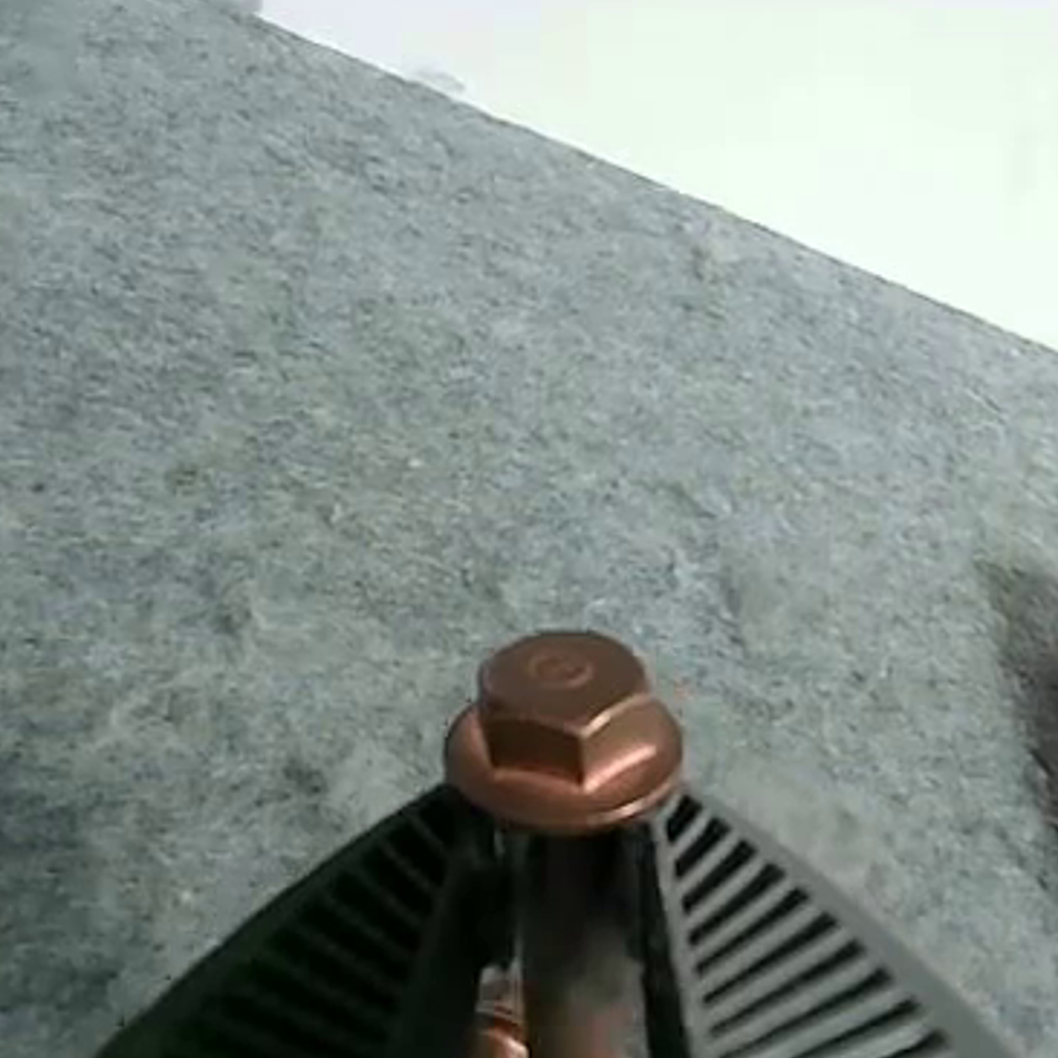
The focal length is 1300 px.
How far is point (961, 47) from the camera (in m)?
0.411
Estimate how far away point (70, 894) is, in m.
0.195
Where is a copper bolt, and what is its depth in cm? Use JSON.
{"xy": [565, 747], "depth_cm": 10.3}
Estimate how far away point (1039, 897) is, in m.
0.285
